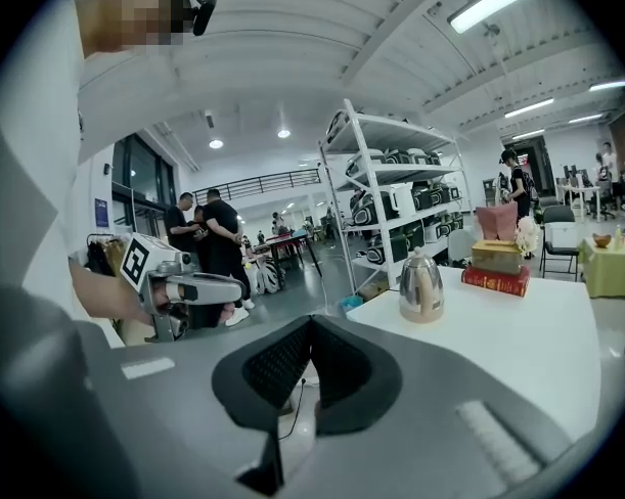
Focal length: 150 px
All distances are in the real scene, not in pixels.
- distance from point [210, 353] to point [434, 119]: 4.98 m
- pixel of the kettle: [421, 287]
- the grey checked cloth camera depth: not in the image
